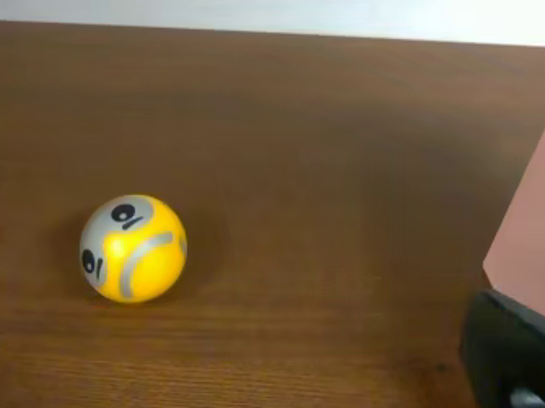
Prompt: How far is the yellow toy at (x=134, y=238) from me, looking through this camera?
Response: Depth: 27.4 centimeters.

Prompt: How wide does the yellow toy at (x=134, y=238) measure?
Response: About 5.7 centimeters.

